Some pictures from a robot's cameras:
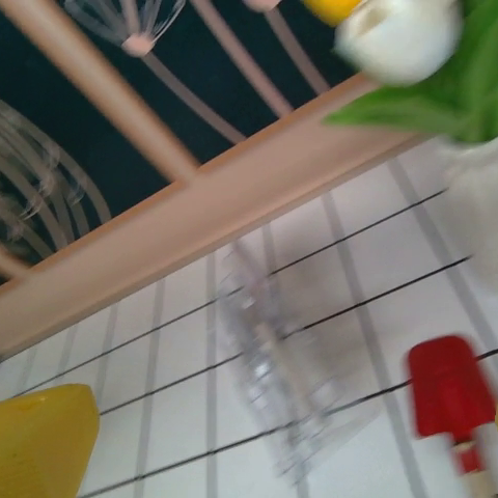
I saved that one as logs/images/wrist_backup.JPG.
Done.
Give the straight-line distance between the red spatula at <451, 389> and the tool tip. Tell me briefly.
My estimate: 27.3 centimeters.
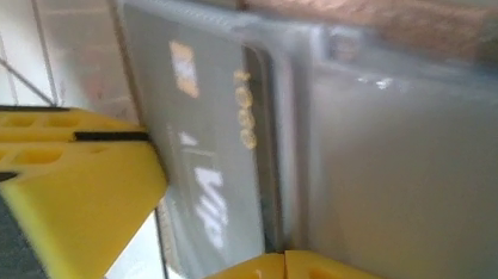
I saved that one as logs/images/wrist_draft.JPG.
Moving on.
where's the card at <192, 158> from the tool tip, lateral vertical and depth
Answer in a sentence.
The card at <192, 158> is 2.2 centimeters to the left, 1.0 centimeters up and 2.7 centimeters forward.
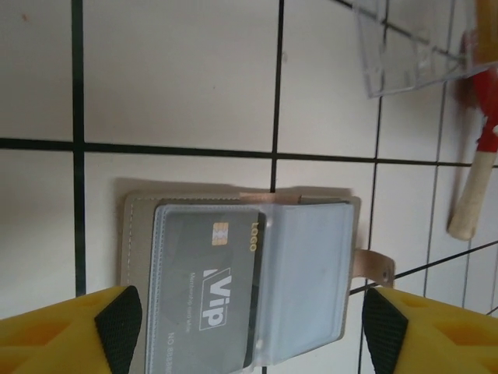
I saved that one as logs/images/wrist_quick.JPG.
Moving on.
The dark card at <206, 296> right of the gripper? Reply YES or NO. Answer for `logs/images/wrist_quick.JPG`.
NO.
